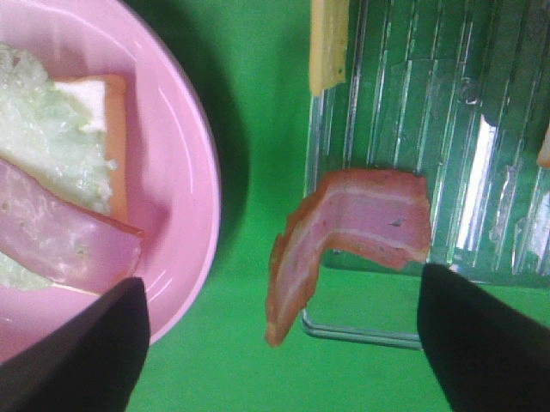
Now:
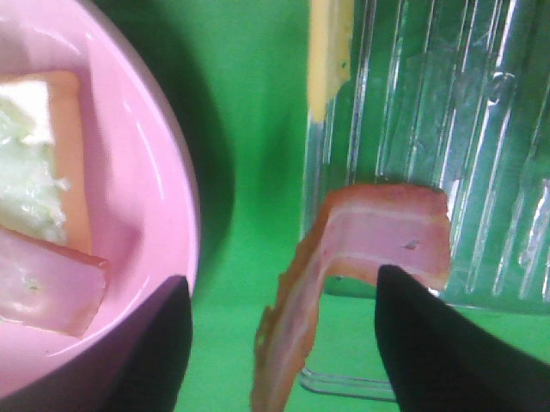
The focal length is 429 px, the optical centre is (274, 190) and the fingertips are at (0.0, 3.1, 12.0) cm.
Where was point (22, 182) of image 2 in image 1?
[78, 163]
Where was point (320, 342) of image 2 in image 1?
[320, 302]
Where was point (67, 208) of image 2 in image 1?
[113, 184]
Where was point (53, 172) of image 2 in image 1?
[104, 155]
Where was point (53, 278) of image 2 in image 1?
[97, 244]
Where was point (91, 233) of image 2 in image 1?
[128, 210]
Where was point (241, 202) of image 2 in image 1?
[254, 186]
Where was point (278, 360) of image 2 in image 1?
[285, 288]
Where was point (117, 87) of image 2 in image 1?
[157, 88]
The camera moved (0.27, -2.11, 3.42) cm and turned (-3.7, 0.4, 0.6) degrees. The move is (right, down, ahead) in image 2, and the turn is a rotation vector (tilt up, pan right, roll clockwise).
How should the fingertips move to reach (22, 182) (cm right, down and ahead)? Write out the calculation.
In image 1: (78, 163)
Lens distortion: small
Without the rotation = (78, 163) rotated by (3.7, -0.4, -0.6) degrees = (73, 137)
Disparity in x = 73 - 22 = 51 px
Pixels from centre = 73 - 274 = -201 px
Depth = (focal length * move right - pixels from centre * move ahead) / disparity = (429 * 0.27 - (-201) * 3.42) / 51 = (115.83 - (-687.42)) / 51 = 803.25 / 51 = 15.8 cm
Right of the camera = (x - centre x) * depth / focal length = (22 - 274) * 15.8 / 429 = -9.3 cm
Down from the camera = (y - centre y) * depth / focal length = (182 - 190) * 15.8 / 429 = -0.3 cm
From the fingertips = (right, down, depth) - fingertips = (-9.3, -0.3, 15.8) - (0.0, 3.1, 12.0) = (-9.3, -3.4, 3.8) cm
Would closing now pinch that exact spot? no
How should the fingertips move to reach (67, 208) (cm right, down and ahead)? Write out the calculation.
In image 1: (113, 184)
Lens distortion: small
Without the rotation = (113, 184) rotated by (3.7, -0.4, -0.6) degrees = (109, 158)
Disparity in y = 158 - 208 = -50 px
Pixels from centre = 158 - 190 = -32 px
Depth = (focal length * move down - pixels from centre * move ahead) / disparity = (429 * (-2.11) - (-32) * 3.42) / (-50) = (-905.19 - (-109.44)) / (-50) = -795.75 / (-50) = 15.9 cm
Right of the camera = (x - centre x) * depth / focal length = (67 - 274) * 15.9 / 429 = -7.7 cm
Down from the camera = (y - centre y) * depth / focal length = (208 - 190) * 15.9 / 429 = 0.7 cm
From the fingertips = (right, down, depth) - fingertips = (-7.7, 0.7, 15.9) - (0.0, 3.1, 12.0) = (-7.7, -2.4, 3.9) cm
Would closing now pinch that exact spot? no
